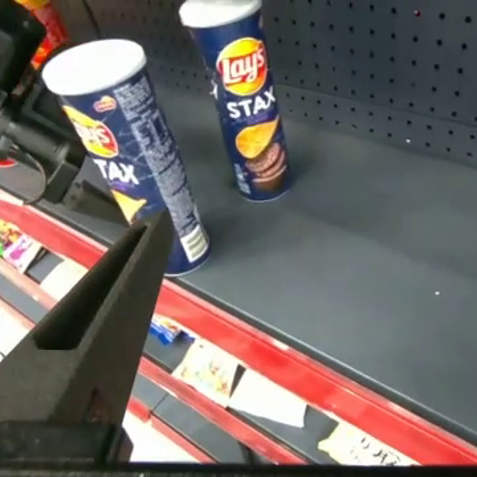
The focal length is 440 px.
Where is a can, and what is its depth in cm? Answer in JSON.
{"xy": [96, 74], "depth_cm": 28.3}
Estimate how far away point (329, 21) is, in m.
0.482
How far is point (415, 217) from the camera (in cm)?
45.2
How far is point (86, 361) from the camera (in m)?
0.076
